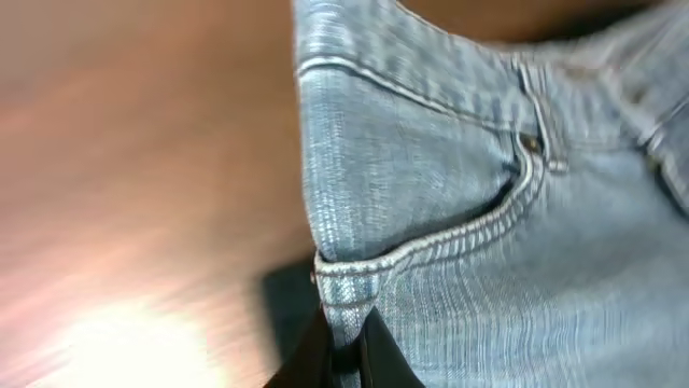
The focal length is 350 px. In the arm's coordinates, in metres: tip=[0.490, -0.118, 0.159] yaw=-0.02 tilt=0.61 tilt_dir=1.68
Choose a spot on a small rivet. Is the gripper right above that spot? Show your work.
Small rivet: pixel (530, 143)
Where the gripper would land: (363, 280)
Gap right in the picture ≈ 0.136 m
Gap up in the picture ≈ 0.108 m
Picture right, in the arm's axes = (cos(yaw), sin(yaw)) = (cos(-0.02), sin(-0.02)) = (1.000, -0.020)
Picture up, in the arm's axes = (-sin(yaw), cos(yaw)) = (0.020, 1.000)
Move = gap right * picture right + gap up * picture up = 0.136 * (1.000, -0.020) + 0.108 * (0.020, 1.000) = (0.138, 0.105) m
Goal = tip + move = (0.490, -0.118) + (0.138, 0.105) = (0.628, -0.013) m
Length of the move = sqrt(0.138^2 + 0.105^2) = 0.173 m
Lined up (within 0.02 m)? 0.173 >= 0.02, so no
